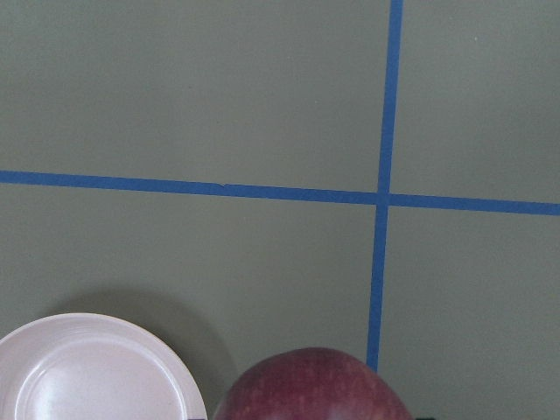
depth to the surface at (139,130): 33.6 cm.
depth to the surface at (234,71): 33.5 cm.
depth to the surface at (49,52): 33.3 cm.
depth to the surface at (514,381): 34.9 cm.
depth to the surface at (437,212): 34.2 cm.
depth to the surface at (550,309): 34.7 cm.
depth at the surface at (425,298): 34.5 cm.
